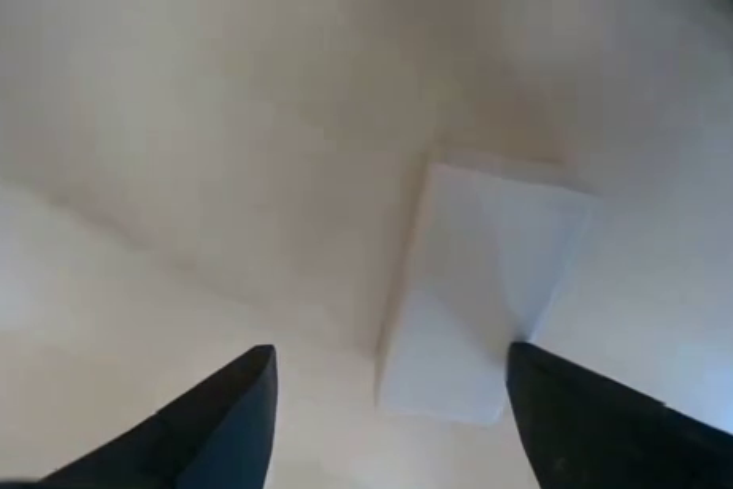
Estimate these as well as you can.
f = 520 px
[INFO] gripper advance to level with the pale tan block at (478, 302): 1.6 centimetres
